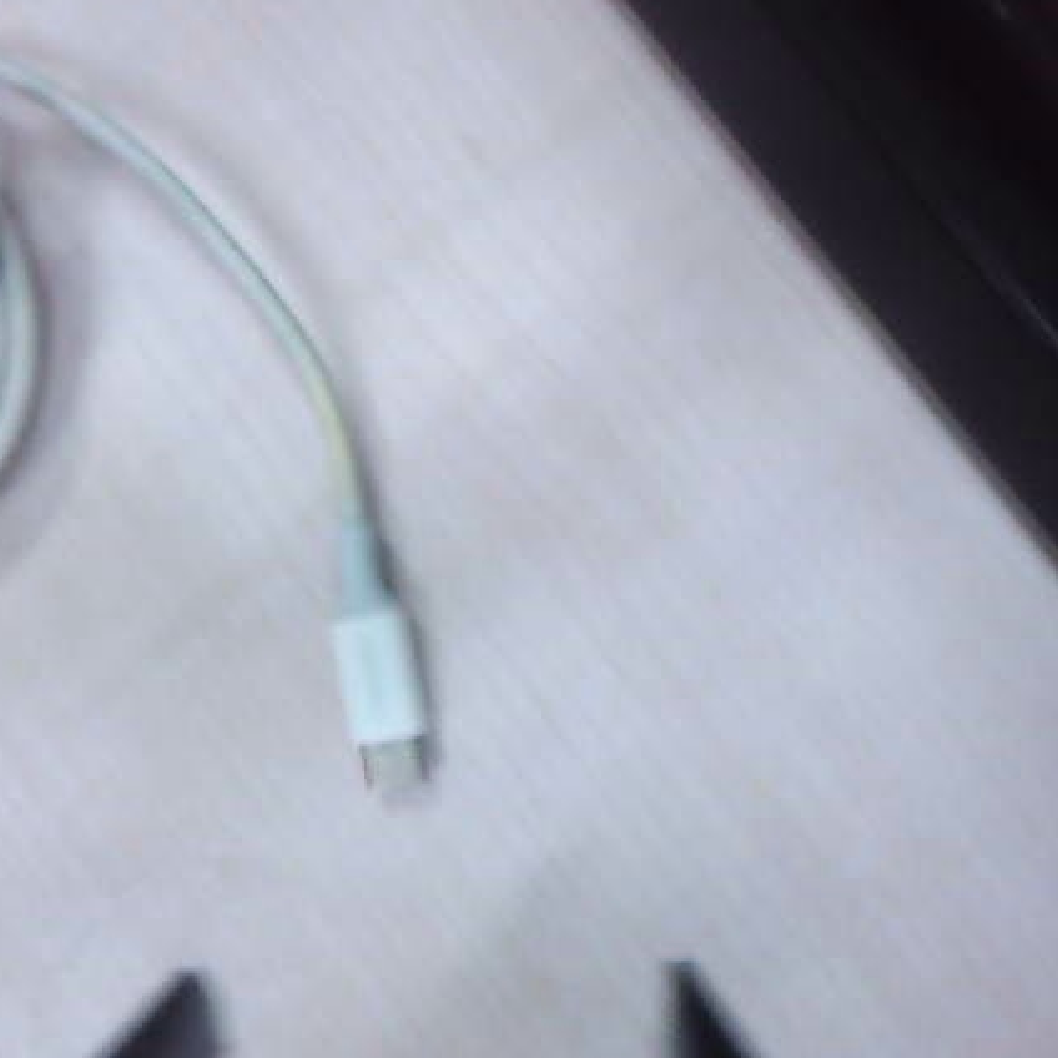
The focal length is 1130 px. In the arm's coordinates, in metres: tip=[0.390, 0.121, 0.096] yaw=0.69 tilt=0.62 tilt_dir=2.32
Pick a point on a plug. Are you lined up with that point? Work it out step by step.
Plug: at (378, 687)
Going straight down, the gripper lands at: (511, 845)
Gap right in the picture: about -0.018 m
Gap up in the picture: about 0.020 m
Picture right, in the arm's axes = (cos(yaw), sin(yaw)) = (cos(0.69), sin(0.69)) = (0.771, 0.637)
Picture up, in the arm's axes = (-sin(yaw), cos(yaw)) = (-0.637, 0.771)
Move = gap right * picture right + gap up * picture up = -0.018 * (0.771, 0.637) + 0.020 * (-0.637, 0.771) = (-0.027, 0.004) m
Target = tip + move = (0.390, 0.121) + (-0.027, 0.004) = (0.363, 0.125) m
Distance to move = sqrt((-0.027)^2 + 0.004^2) = 0.027 m
Lined up (within 0.02 m)? 0.027 >= 0.02, so no
